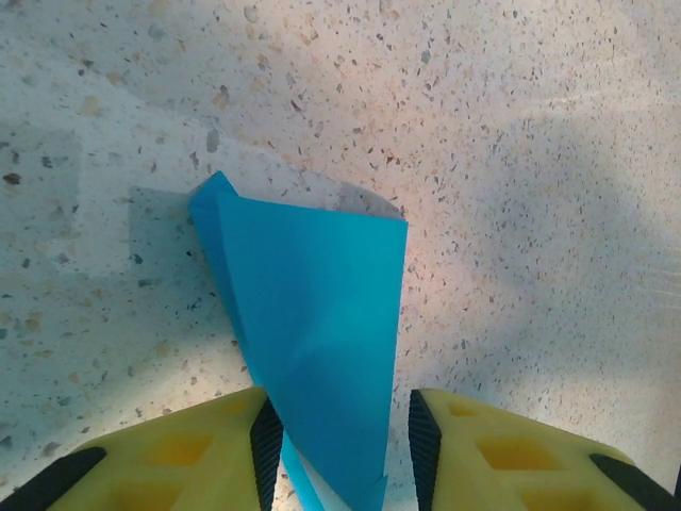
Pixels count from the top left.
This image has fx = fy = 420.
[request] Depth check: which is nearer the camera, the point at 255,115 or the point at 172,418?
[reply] The point at 172,418
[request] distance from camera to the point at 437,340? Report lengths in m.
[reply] Roughly 0.171 m
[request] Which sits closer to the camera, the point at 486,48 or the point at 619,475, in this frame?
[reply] The point at 619,475
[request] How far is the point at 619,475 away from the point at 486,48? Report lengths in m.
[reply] Roughly 0.159 m
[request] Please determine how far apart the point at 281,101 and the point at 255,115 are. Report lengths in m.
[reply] Roughly 0.009 m
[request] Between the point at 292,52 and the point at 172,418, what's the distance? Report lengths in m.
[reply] Roughly 0.094 m
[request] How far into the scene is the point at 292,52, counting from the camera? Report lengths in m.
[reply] Roughly 0.112 m
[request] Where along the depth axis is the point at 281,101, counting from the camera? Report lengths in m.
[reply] Roughly 0.112 m
